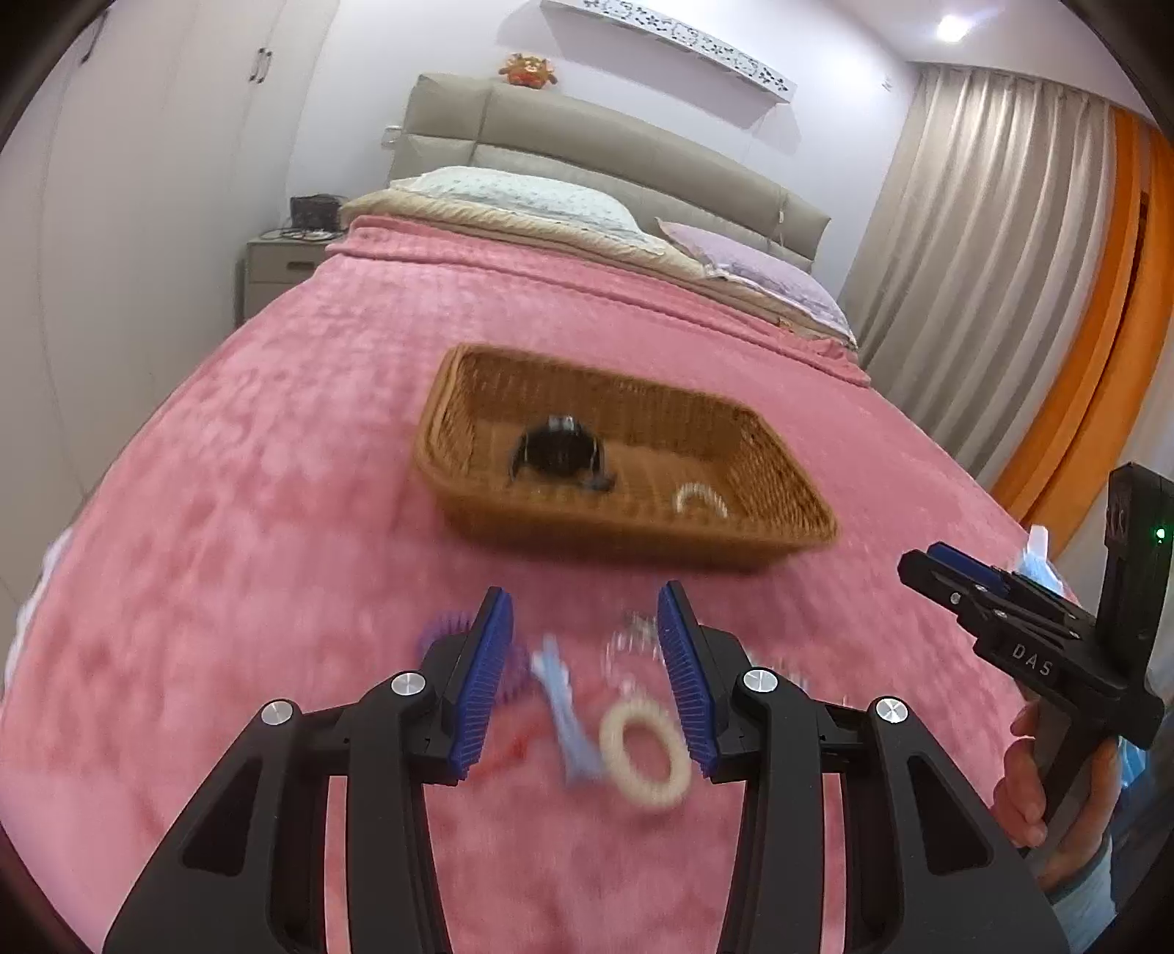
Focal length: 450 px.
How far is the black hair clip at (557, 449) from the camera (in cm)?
29.5
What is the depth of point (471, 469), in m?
0.31
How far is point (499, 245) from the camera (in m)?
0.99
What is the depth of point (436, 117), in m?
1.16
